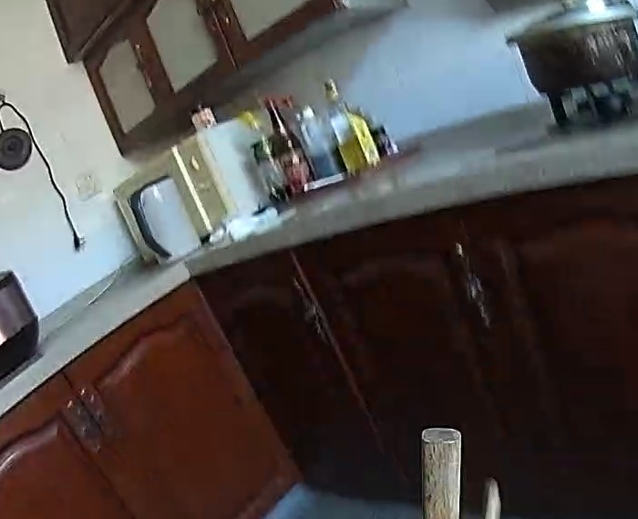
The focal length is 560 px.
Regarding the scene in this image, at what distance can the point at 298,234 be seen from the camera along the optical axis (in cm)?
113.1

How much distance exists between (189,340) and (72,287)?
604 millimetres

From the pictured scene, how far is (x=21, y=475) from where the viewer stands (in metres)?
1.038

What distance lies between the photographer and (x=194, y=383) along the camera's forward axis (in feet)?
4.550

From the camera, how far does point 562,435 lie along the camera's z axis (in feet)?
3.056

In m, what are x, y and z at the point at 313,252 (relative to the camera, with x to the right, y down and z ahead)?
(-0.012, -0.015, 1.139)

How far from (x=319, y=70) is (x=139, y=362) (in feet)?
3.170

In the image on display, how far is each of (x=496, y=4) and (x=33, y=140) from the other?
1.453 metres

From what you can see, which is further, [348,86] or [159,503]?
[348,86]

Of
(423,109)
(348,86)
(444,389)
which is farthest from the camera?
(348,86)

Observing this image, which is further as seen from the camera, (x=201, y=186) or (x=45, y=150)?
(x=45, y=150)

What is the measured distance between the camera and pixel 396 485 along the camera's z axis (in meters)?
1.310

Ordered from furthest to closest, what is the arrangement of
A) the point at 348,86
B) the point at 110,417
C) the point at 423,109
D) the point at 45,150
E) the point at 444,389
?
the point at 45,150 > the point at 348,86 > the point at 423,109 > the point at 110,417 > the point at 444,389

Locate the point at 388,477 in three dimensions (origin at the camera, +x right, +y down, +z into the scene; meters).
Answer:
(0.167, 0.540, 1.314)

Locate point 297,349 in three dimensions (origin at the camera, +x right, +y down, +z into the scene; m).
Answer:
(-0.051, 0.209, 1.307)

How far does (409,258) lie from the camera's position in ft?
3.266

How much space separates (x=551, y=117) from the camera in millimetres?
1082

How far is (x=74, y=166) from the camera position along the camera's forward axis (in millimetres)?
1807

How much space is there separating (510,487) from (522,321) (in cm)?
42.0

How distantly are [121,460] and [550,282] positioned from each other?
1.011 metres

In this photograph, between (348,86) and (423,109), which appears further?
(348,86)

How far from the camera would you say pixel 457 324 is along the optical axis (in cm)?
98.8

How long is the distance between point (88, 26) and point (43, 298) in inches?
35.49
